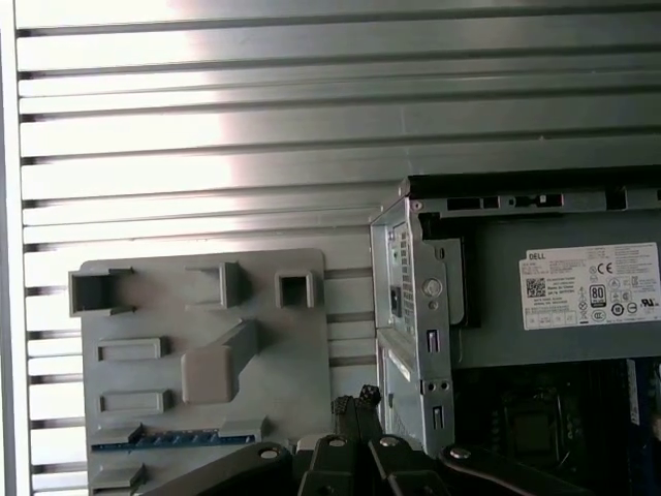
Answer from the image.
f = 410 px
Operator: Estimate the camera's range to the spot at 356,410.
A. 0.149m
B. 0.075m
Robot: A
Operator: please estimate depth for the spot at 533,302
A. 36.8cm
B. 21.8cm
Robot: B
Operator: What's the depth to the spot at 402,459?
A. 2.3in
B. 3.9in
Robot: B
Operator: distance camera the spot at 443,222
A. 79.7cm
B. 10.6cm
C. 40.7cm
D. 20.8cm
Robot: D
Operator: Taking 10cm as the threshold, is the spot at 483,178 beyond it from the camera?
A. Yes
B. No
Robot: A
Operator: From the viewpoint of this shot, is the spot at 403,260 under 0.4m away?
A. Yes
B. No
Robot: A
